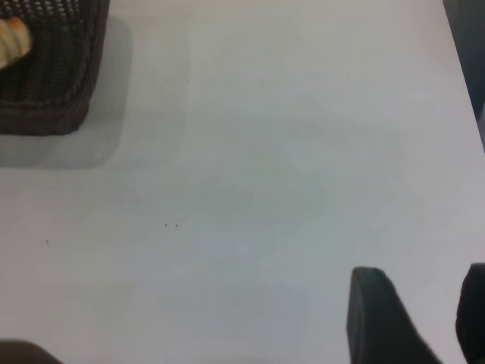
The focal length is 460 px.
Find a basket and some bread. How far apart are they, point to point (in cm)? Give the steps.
Basket: pixel (54, 84), depth ≈ 48.5 cm
Bread: pixel (14, 42), depth ≈ 45.1 cm
Gap across the image ≈ 4.2 cm
Depth gap = 48.5 − 45.1 = 3.4 cm
Total distance = √(gap across the image² + depth gap²) = √(4.2² + 3.4²) = 5.4 cm
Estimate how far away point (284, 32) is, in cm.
55.1
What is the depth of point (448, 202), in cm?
46.6
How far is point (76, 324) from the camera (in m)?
0.396
